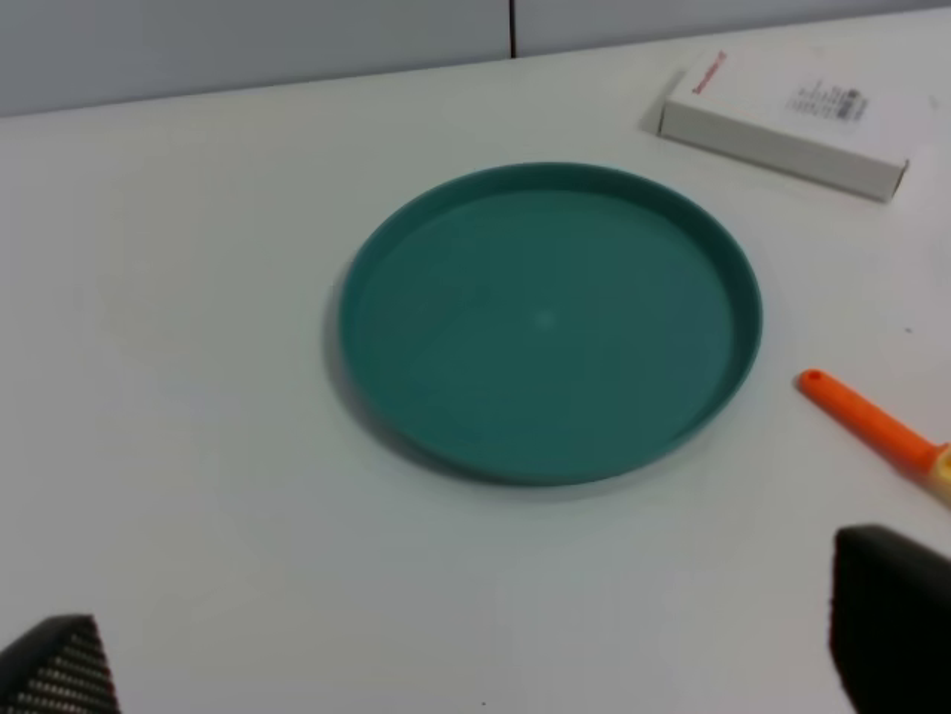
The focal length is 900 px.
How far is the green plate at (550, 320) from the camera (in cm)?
48.3
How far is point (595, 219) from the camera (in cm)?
55.3
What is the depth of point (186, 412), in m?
0.478
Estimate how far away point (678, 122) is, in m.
0.594
